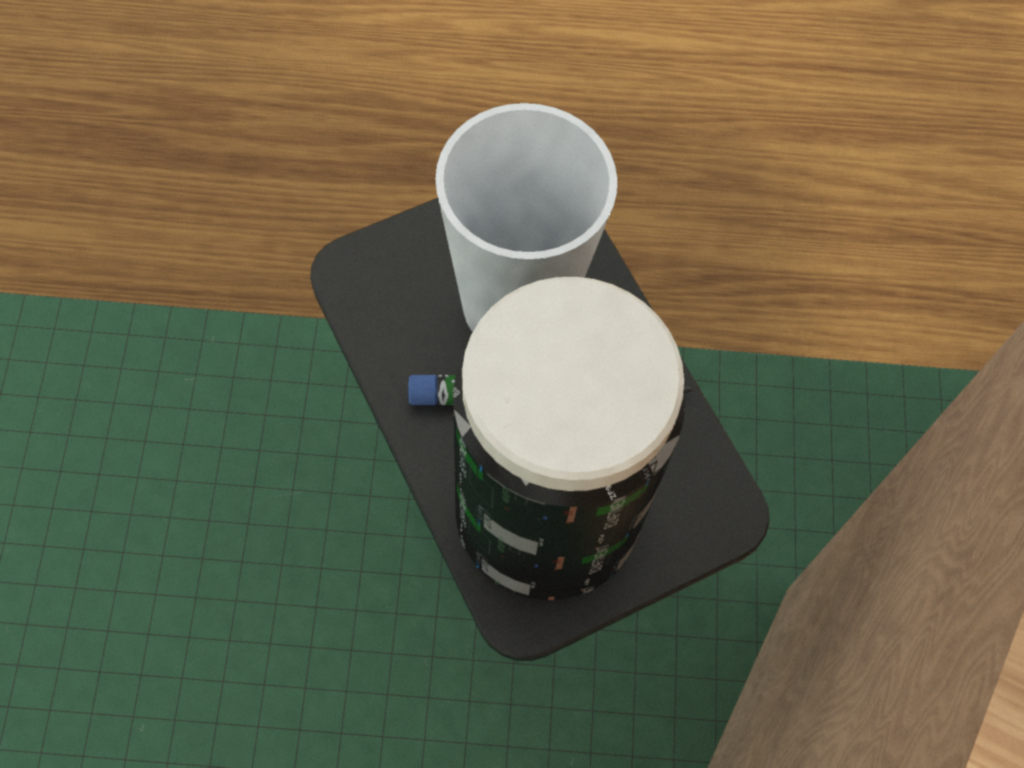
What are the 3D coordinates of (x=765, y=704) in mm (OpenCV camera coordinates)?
(114, 145, 598)

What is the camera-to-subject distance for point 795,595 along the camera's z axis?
2.267 ft

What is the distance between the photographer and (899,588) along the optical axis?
41.7cm

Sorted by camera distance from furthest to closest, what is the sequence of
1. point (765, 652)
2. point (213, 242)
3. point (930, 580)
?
point (213, 242)
point (765, 652)
point (930, 580)

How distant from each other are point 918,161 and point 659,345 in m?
1.296

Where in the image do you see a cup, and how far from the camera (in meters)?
(522,200), 0.590 meters

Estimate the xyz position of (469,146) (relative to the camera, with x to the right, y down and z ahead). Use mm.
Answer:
(-17, -97, 542)

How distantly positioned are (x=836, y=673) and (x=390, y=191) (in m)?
1.213

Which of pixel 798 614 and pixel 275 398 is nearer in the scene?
pixel 798 614

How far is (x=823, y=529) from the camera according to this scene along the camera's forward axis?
2.491 feet

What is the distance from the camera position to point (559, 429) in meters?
0.436

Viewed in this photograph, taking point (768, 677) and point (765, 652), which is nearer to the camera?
point (768, 677)

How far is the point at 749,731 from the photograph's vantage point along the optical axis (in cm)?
60.8

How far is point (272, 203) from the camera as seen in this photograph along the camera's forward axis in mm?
1581

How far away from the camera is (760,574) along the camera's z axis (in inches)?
29.43

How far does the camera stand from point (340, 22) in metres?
1.690

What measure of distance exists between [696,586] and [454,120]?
1011 millimetres

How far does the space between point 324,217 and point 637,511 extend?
115.0 cm
